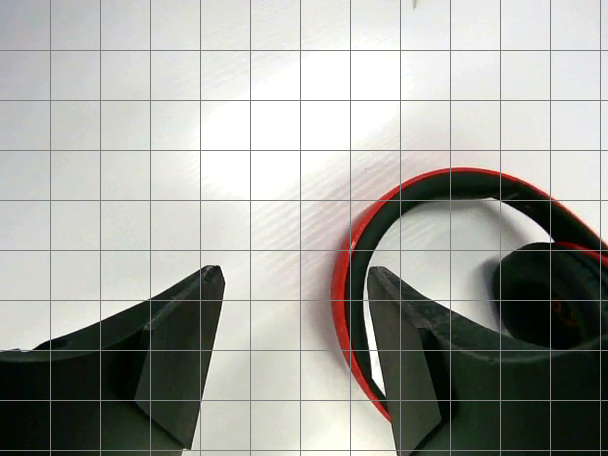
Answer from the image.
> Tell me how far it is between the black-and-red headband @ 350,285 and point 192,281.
Around 115 mm
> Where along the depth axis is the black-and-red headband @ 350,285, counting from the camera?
Around 219 mm
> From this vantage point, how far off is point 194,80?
Around 233 mm
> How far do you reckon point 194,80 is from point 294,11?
Around 79 mm
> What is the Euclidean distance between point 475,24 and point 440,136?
Around 86 mm
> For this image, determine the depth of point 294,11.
Around 245 mm
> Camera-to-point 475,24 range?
Around 269 mm
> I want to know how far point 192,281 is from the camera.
Around 124 mm
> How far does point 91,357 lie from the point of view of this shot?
Around 63 mm
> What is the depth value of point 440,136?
Around 263 mm
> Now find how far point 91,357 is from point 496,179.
Around 233 mm
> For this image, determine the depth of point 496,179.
Around 231 mm
